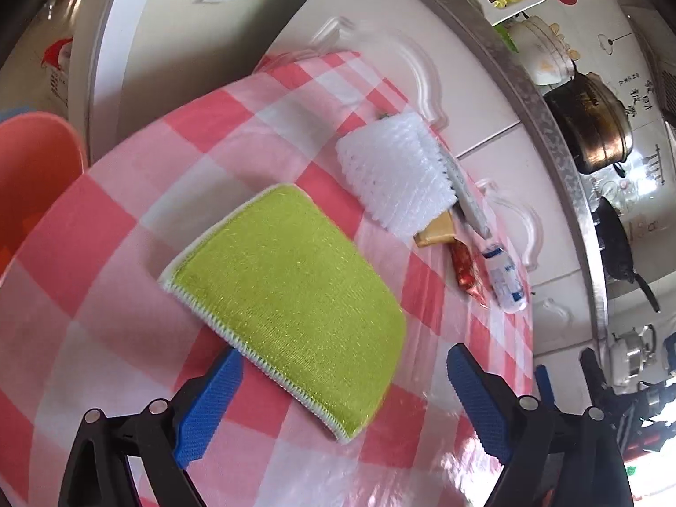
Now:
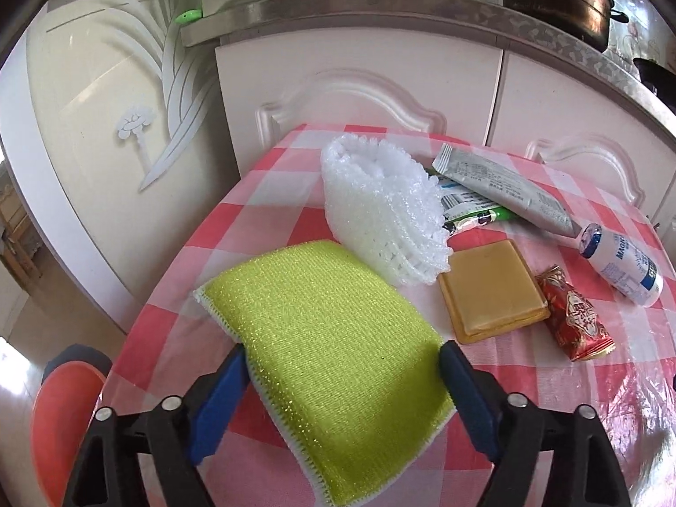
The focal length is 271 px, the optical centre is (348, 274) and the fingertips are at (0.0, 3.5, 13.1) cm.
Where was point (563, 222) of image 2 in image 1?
[484, 227]
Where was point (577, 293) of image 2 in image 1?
[476, 265]
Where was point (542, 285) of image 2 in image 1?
[462, 245]
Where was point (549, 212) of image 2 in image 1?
[480, 216]
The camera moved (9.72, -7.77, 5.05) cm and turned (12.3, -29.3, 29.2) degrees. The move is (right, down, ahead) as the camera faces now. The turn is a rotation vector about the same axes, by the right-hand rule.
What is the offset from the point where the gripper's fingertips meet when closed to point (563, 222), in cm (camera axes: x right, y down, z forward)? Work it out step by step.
Match in image 1: (484, 227)
Lens distortion: too large to triangulate
Estimated depth ≈ 16.8 cm
Right of the camera ≈ 17.7 cm
Down from the camera ≈ -4.3 cm
From the fingertips = (right, down, depth) - fingertips = (17.7, -4.3, 16.8) - (0.0, 3.5, 13.1) = (17.7, -7.8, 3.7) cm
Between the fingers? no
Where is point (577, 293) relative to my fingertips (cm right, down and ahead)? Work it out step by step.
Match in image 1: (476, 265)
Lens distortion: too large to triangulate
Estimated depth ≈ 13.7 cm
Right of the camera ≈ 15.9 cm
Down from the camera ≈ 1.3 cm
From the fingertips = (right, down, depth) - fingertips = (15.9, 1.3, 13.7) - (0.0, 3.5, 13.1) = (15.9, -2.2, 0.6) cm
Between the fingers? no
